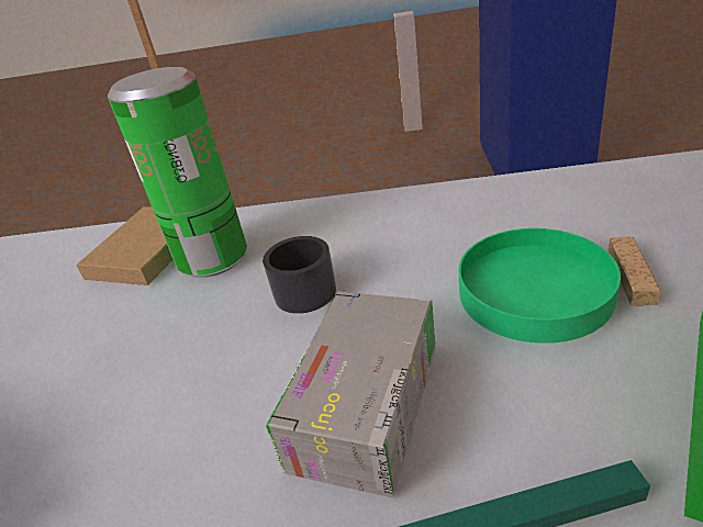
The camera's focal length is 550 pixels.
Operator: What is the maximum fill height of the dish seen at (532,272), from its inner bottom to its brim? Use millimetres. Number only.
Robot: 12
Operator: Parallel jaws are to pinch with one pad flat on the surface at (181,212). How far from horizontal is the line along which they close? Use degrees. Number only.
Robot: 0
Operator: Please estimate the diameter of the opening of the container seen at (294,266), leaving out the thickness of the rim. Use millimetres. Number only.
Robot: 34
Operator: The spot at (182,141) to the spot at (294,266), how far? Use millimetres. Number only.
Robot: 105
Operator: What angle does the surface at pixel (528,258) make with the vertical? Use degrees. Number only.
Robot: 90
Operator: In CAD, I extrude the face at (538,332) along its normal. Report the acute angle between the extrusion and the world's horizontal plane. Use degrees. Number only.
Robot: 0
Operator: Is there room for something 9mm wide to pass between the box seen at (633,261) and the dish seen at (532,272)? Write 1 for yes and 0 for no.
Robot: 0
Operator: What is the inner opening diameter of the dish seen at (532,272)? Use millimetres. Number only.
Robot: 85
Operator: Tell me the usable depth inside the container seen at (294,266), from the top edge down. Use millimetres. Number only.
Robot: 23
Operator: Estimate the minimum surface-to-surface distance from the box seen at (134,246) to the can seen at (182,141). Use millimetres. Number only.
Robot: 6
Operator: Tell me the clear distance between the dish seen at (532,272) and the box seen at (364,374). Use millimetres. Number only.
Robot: 31
